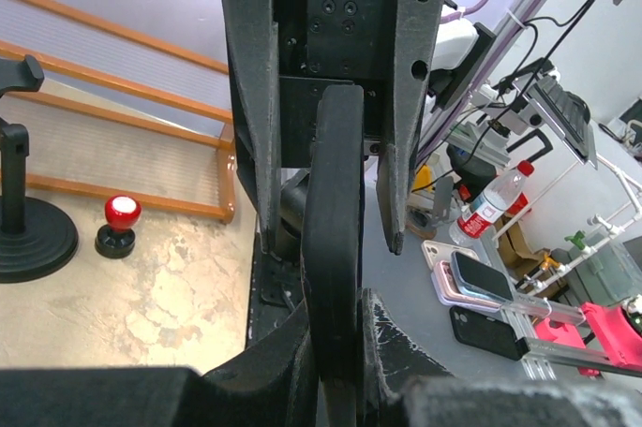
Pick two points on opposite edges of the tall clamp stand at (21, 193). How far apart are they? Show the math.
Actual size ≈ 21.2 cm
Opposite edges: (21, 62), (21, 281)
Size in pixels = 281 - 62 = 219 px
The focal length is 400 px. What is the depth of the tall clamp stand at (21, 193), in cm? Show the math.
Distance from the camera = focal length × actual size / size in pixels = 400 × 21.2 / 219 = 38.7 cm
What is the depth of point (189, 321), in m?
0.473
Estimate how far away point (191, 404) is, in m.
0.040
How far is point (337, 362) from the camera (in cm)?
10.2
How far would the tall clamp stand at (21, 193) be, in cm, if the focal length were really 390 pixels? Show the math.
Distance from the camera = focal length × actual size / size in pixels = 390 × 21.2 / 219 = 37.8 cm
